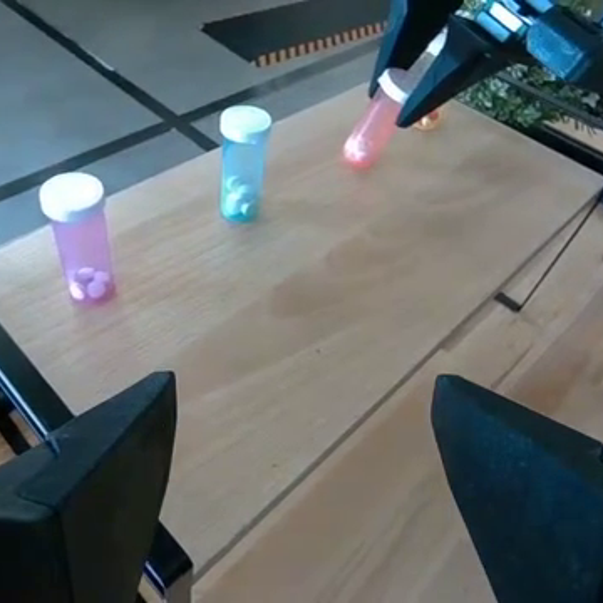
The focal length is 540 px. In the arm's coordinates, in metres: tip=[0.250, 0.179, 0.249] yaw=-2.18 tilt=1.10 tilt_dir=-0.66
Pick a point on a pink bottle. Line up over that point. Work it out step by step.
Pink bottle: at (71, 193)
Where the gripper would land: (264, 575)
Gap right in the picture ≈ -0.088 m
Gap up in the picture ≈ 0.129 m
Picture right, in the arm's axes = (cos(yaw), sin(yaw)) = (cos(-2.18), sin(-2.18)) = (-0.572, -0.820)
Picture up, in the arm's axes = (-sin(yaw), cos(yaw)) = (0.820, -0.572)
Move = gap right × picture right + gap up × picture up = -0.088 × (-0.572, -0.820) + 0.129 × (0.820, -0.572) = (0.156, -0.002) m
New position = tip + move = (0.250, 0.179) + (0.156, -0.002) = (0.406, 0.177) m
Distance to move = √(0.156² + (-0.002)²) = 0.156 m
Already lined up (within 0.02 m)? 0.156 ≥ 0.02, so no
